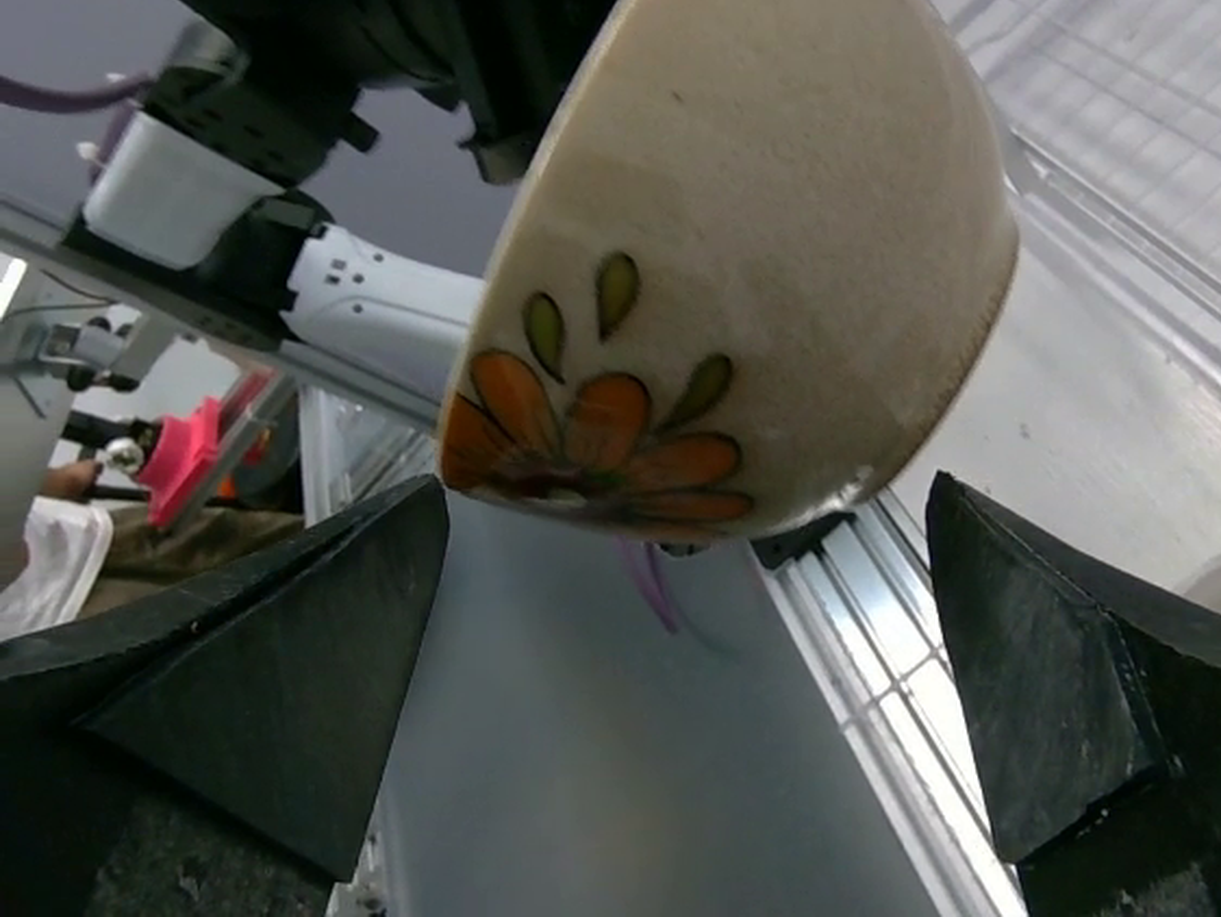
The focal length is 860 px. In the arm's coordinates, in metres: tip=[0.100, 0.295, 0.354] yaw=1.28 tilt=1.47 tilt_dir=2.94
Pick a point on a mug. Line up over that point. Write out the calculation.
Mug: at (750, 270)
Going straight down, the gripper lands at: (1202, 757)
Offset right in the picture ~ 0.043 m, ignoring height (the point only appears left of the landing spot because of the viewpoint)
Offset up in the picture ~ 0.004 m
Picture right, in the arm's axes = (cos(yaw), sin(yaw)) = (cos(1.28), sin(1.28)) = (0.287, 0.958)
Picture up, in the arm's axes = (-sin(yaw), cos(yaw)) = (-0.958, 0.287)
Move = offset right * picture right + offset up * picture up = 0.043 * (0.287, 0.958) + 0.004 * (-0.958, 0.287) = (0.009, 0.042) m
Target = tip + move = (0.100, 0.295) + (0.009, 0.042) = (0.109, 0.337) m
Distance to move = sqrt(0.009**2 + 0.042**2) = 0.043 m
Lined up to begin with (within 0.02 m)? 0.043 >= 0.02, so no
